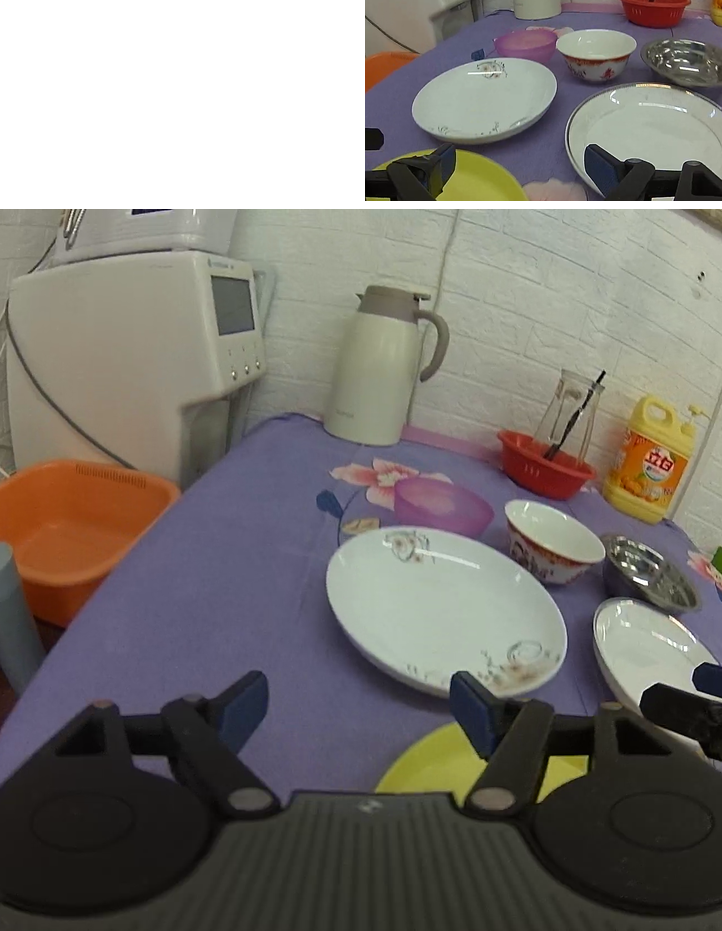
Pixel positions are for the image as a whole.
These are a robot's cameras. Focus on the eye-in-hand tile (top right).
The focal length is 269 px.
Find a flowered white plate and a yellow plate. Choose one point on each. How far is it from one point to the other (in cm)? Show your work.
Flowered white plate: pixel (486, 99), depth ≈ 34.9 cm
Yellow plate: pixel (482, 188), depth ≈ 20.8 cm
Gap in the image plane ≈ 6.7 cm
Depth gap = 34.9 - 20.8 = 14.1 cm
Total distance = sqrt(gap in the image plane^2 + depth gap^2) = sqrt(6.7^2 + 14.1^2) = 15.6 cm
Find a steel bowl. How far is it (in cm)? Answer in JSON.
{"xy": [691, 63], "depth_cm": 32.2}
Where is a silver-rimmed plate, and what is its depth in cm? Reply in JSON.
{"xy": [658, 131], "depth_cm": 24.4}
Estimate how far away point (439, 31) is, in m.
0.73
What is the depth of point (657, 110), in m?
0.27
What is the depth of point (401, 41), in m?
0.77
